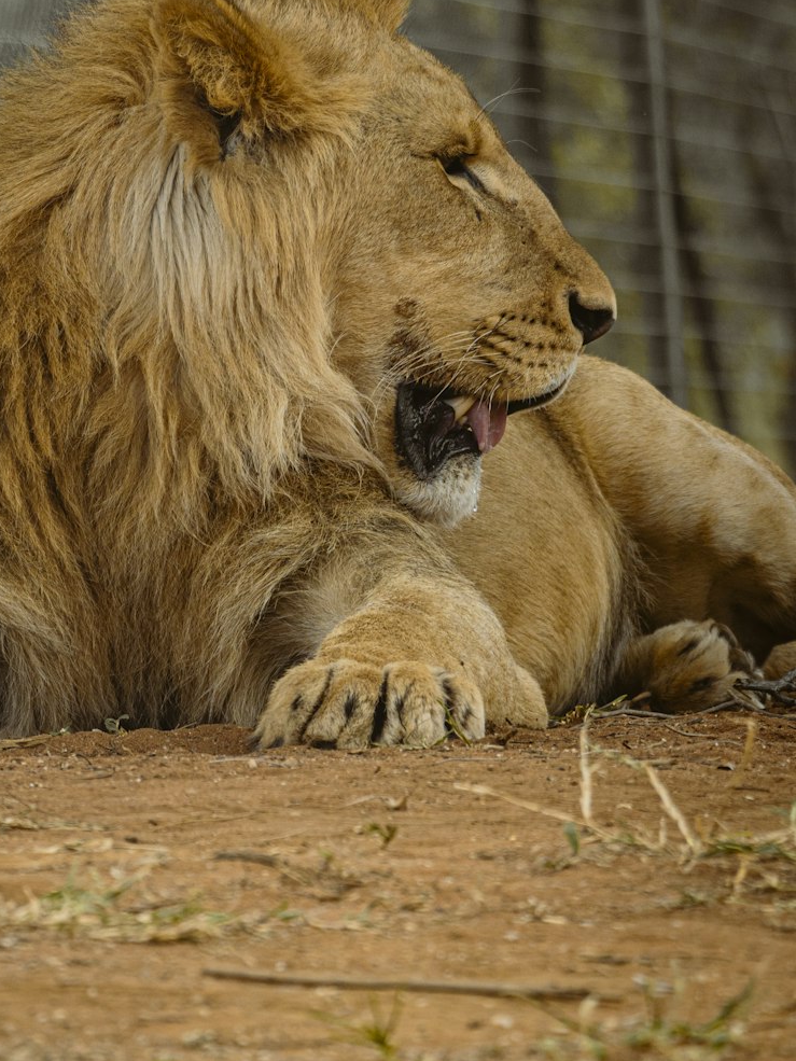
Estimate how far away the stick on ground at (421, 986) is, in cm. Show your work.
Endpoints: (203, 975), (591, 996)
True span ~ 31.1 cm
Apparent span = sqrt((591 - 203)**2 + (996 - 975)**2) = 389 px
Focal length ~ 3830 px
Depth = focal length * true span / apparent span = 3830 * 31.1 / 389 = 306.2 cm
